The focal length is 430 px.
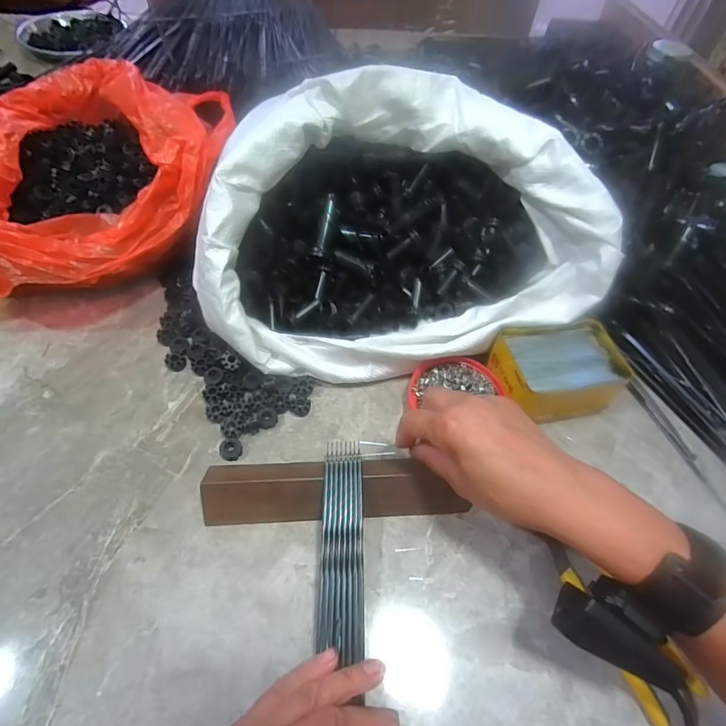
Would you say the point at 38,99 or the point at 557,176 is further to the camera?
the point at 38,99

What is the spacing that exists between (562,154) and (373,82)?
0.581ft

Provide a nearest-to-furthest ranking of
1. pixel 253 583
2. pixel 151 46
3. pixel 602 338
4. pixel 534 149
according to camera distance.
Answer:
pixel 253 583 → pixel 534 149 → pixel 602 338 → pixel 151 46

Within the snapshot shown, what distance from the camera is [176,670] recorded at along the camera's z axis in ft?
0.978

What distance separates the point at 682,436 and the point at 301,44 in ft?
2.756

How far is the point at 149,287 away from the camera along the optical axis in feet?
1.636

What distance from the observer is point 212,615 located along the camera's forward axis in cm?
31.8

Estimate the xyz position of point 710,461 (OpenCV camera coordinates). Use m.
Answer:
(0.330, 0.093, 0.413)

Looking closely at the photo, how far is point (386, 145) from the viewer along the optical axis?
0.436 meters

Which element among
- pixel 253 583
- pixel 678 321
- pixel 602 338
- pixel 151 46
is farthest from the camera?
pixel 151 46

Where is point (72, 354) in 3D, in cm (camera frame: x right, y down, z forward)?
(-29.4, -0.9, 43.9)

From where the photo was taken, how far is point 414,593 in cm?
33.4

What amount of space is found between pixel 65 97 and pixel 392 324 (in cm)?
46.7

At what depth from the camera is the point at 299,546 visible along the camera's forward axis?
0.348 m

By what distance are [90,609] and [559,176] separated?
1.683 ft

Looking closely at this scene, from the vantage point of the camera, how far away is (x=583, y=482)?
0.888 feet

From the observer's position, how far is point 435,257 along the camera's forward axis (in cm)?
44.1

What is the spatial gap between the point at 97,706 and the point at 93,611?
0.193 ft

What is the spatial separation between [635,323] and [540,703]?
1.226 ft

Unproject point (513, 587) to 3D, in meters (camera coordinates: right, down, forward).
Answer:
(0.118, 0.176, 0.341)

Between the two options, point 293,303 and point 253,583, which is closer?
point 253,583

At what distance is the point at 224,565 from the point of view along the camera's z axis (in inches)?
13.30

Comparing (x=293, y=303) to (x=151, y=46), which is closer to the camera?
(x=293, y=303)
